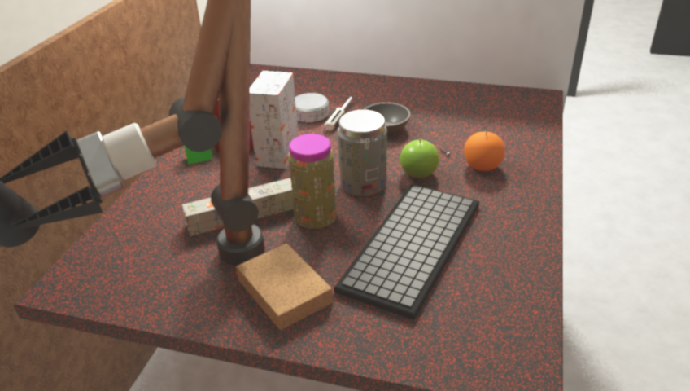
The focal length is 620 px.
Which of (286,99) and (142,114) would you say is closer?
(286,99)

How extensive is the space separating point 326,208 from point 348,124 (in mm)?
156

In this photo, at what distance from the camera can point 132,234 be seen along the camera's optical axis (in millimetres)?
1077

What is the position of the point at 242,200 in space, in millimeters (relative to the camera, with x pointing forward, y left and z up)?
(937, 154, -8)

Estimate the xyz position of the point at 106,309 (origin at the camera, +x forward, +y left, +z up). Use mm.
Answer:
(932, 356, -170)

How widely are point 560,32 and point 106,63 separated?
0.98 m

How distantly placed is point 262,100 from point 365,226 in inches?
11.98

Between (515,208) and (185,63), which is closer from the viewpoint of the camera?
(515,208)

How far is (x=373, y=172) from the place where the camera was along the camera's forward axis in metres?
1.11

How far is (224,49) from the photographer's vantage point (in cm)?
80.8

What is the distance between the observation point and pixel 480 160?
3.795 feet

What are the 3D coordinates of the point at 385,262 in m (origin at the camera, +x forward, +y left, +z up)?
(0.968, -0.063, -0.104)

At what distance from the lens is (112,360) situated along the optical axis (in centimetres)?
145.5

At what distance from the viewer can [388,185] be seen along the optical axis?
116.9 centimetres

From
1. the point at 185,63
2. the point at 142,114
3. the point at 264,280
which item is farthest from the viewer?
the point at 185,63

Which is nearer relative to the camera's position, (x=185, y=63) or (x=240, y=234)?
(x=240, y=234)

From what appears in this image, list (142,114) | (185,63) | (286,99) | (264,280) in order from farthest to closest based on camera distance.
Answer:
(185,63) > (142,114) > (286,99) > (264,280)

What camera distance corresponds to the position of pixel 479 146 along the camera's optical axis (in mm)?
1154

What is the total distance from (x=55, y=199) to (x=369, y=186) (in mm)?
606

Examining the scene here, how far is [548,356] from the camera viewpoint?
2.726 feet

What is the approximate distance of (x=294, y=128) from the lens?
1254mm

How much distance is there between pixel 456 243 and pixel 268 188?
339mm

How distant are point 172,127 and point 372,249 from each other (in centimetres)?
36.5
